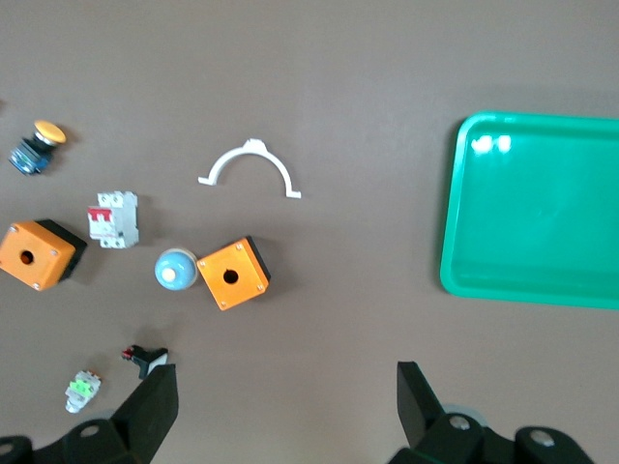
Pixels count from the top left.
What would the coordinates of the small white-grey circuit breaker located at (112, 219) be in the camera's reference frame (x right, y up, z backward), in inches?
(-10.8, 0.7, -20.3)
